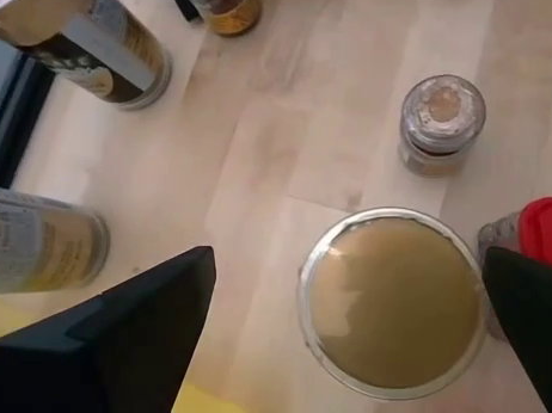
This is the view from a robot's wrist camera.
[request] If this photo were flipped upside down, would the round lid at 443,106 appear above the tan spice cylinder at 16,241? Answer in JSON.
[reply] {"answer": "no"}
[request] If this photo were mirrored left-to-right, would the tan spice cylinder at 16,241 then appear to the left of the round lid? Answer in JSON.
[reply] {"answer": "no"}
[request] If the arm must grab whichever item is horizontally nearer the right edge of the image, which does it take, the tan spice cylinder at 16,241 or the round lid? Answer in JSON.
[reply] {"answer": "the round lid"}
